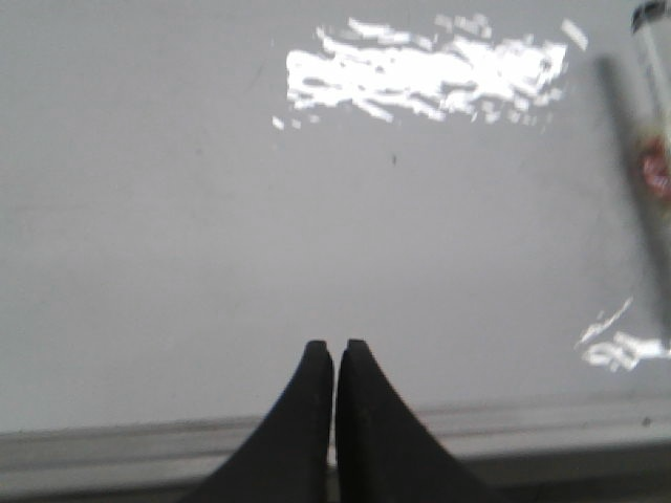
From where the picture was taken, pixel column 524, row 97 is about 22.8 cm away.
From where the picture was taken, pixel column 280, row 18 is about 21.5 cm away.
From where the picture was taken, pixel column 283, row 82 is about 21.1 cm away.
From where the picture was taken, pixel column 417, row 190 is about 21.2 cm away.
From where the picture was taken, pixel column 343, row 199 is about 20.6 cm away.
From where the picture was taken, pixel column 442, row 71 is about 22.4 cm away.
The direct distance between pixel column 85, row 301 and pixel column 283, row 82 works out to 11.2 cm.
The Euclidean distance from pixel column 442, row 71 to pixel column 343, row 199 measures 7.3 cm.
